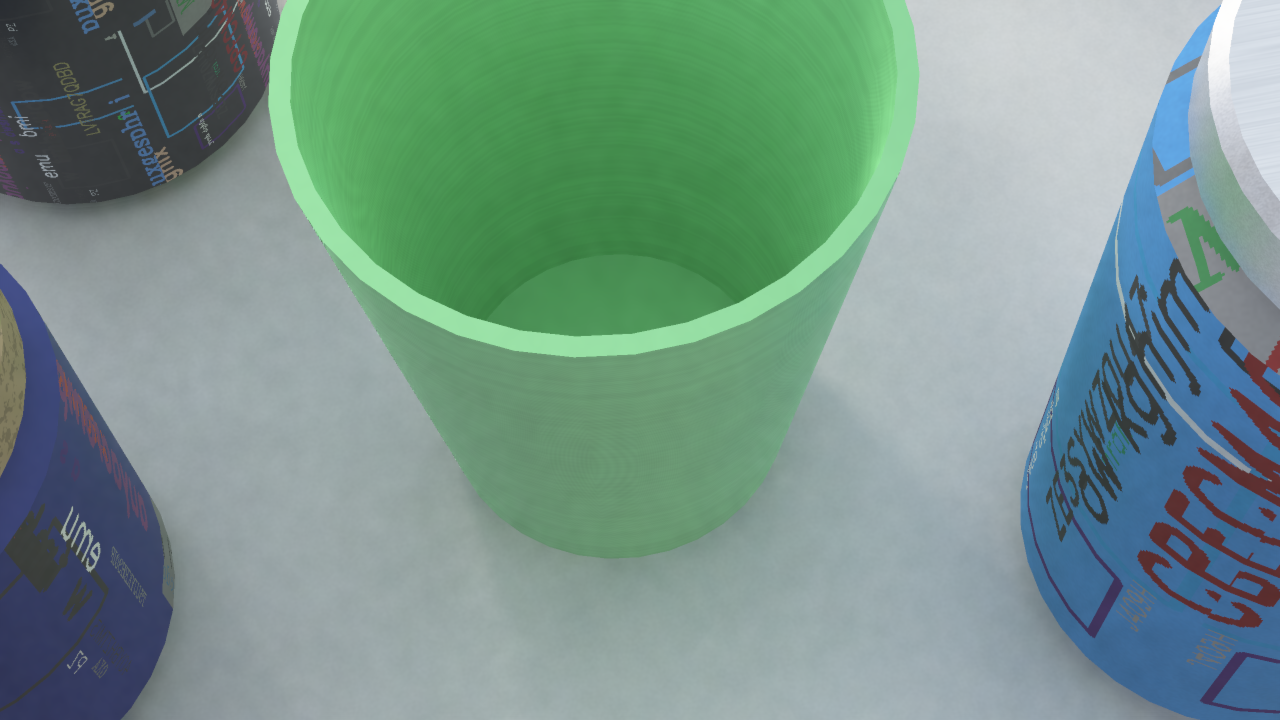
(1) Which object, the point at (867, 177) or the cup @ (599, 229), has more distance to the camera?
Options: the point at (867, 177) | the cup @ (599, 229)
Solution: the cup @ (599, 229)
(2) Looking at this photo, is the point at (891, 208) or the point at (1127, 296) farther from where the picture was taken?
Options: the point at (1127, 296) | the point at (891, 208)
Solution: the point at (891, 208)
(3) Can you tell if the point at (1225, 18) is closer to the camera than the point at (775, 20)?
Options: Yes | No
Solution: Yes
